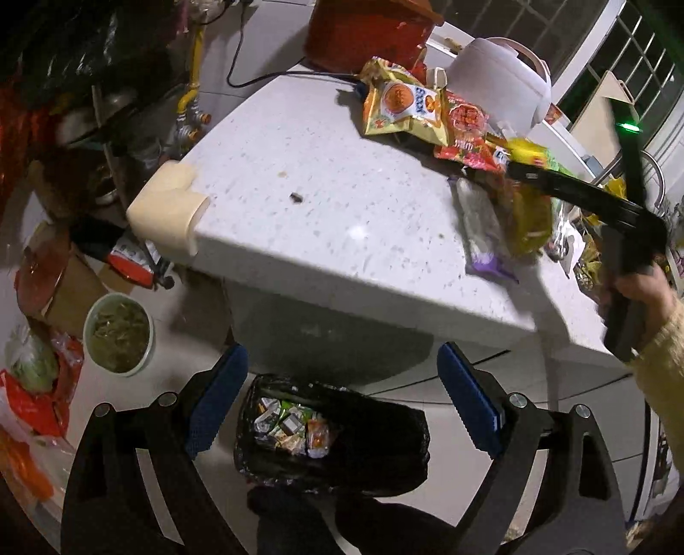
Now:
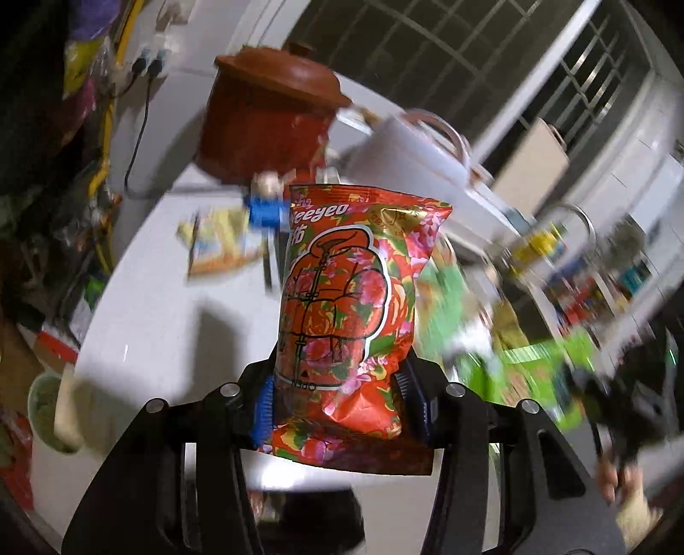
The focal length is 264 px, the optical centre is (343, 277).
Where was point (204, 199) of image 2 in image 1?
[316, 81]
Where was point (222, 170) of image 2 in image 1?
[329, 67]
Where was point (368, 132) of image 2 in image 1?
[455, 56]
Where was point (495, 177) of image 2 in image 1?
[571, 121]
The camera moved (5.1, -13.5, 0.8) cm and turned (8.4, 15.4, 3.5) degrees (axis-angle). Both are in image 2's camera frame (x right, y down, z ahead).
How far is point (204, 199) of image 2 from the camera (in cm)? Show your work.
Match in image 1: (316, 81)
Lens distortion: too large to triangulate
Depth ≈ 32.5 cm
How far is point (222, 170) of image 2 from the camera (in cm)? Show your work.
Match in image 1: (329, 67)
Lens distortion: too large to triangulate
Depth ≈ 34.6 cm
